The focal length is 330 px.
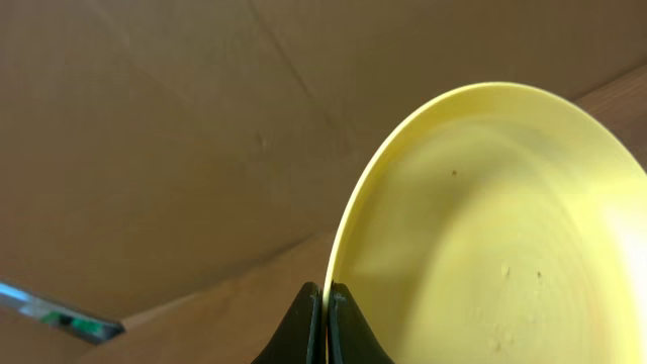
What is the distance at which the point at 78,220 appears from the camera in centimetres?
56.7

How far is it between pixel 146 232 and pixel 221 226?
0.455 ft

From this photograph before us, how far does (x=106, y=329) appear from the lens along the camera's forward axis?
2.757 ft

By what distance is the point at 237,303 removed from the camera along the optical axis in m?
0.624

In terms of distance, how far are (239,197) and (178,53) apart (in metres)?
0.249

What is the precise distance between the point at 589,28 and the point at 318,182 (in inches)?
17.62

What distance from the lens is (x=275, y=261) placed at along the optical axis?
2.124ft

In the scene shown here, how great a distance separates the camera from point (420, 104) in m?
0.492

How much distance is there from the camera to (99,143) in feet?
1.557

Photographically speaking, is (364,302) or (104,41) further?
(104,41)

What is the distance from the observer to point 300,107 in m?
0.472

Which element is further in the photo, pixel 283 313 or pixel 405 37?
pixel 283 313

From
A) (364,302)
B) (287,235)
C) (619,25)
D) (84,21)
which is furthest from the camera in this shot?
(287,235)

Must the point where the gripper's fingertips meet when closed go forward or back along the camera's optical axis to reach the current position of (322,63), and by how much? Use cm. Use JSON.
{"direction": "forward", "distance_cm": 34.1}

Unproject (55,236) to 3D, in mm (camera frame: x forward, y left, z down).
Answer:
(584, 486, 96)

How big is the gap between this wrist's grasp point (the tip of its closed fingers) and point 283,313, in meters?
0.488

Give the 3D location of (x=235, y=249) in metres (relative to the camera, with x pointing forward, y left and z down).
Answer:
(0.653, 0.180, 0.132)

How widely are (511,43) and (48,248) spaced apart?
84.7 cm

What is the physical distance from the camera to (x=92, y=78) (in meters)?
0.416

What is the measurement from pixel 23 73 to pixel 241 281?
0.470 meters

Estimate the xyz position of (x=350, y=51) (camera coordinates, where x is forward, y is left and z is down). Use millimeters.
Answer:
(431, -33, -173)

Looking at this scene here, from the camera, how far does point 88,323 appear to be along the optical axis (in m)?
0.816

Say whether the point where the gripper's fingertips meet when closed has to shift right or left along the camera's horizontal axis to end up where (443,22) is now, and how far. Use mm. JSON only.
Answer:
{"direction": "right", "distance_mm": 154}

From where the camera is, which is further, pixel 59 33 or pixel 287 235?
pixel 287 235

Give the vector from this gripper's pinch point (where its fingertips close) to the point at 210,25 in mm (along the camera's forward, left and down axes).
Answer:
(297, 137, -223)

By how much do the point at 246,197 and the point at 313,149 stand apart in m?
0.151

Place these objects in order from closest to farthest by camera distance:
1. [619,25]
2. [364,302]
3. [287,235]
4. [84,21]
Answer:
1. [364,302]
2. [84,21]
3. [619,25]
4. [287,235]
